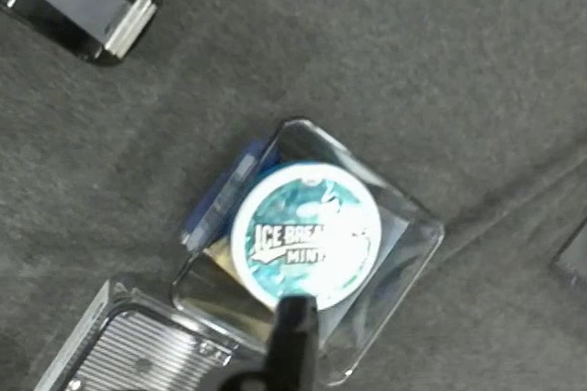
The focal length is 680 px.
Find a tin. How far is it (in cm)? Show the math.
Position in the image: (307, 235)
Edge pixels: (227, 234), (381, 237)
Apparent span = √((381 − 227)² + (237 − 234)²) = 154 px
True span ≈ 7.2 cm
Depth = focal length × true span / apparent span = 680 × 7.2 / 154 = 31.8 cm
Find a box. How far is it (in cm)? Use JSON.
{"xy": [376, 302], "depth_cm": 34.6}
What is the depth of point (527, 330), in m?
0.463
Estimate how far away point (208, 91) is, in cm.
34.6
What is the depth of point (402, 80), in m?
0.382
